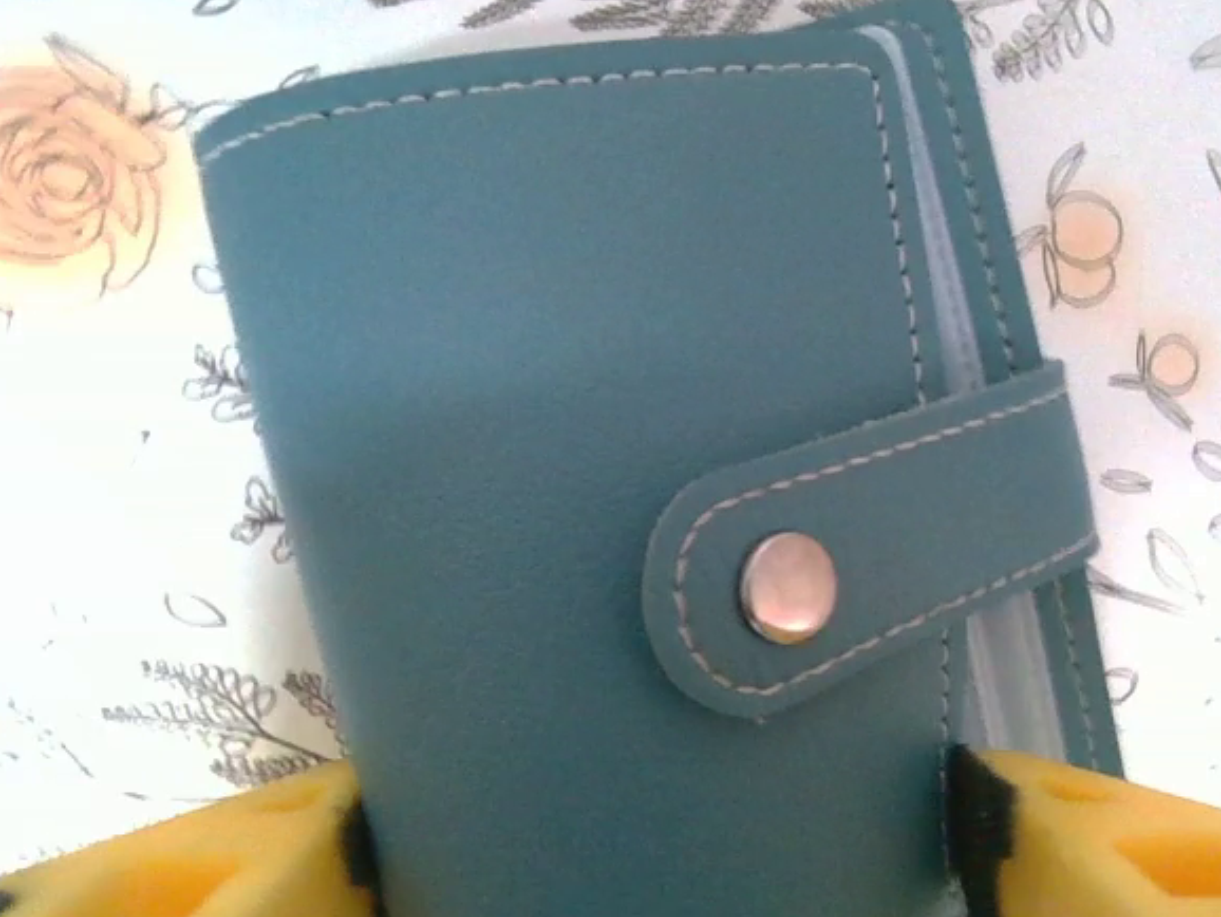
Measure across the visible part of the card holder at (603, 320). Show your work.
True size ≈ 8.0 cm
Edges: (311, 609), (1074, 427)
Size in the image = √((1074 − 311)² + (609 − 427)²) = 784 px
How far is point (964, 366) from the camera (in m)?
0.092
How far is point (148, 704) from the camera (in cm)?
9.2
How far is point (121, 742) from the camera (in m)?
0.092
